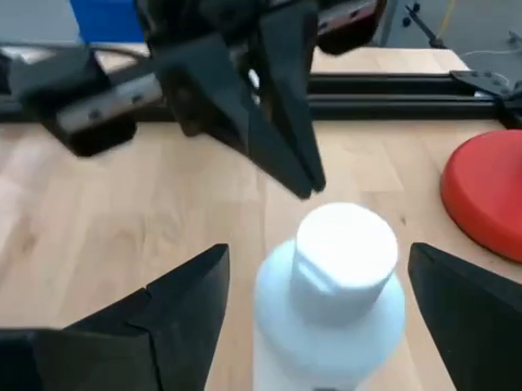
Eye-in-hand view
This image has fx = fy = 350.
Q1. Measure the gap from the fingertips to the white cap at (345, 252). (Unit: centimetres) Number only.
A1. 2.1

